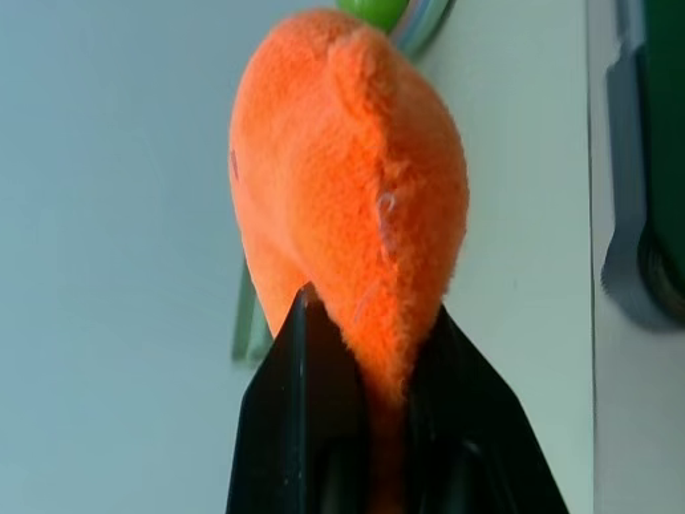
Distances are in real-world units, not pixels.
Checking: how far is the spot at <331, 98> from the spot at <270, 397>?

39 mm

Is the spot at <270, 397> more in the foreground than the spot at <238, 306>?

yep

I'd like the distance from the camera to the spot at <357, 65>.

68 mm

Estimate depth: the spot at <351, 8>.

468 mm

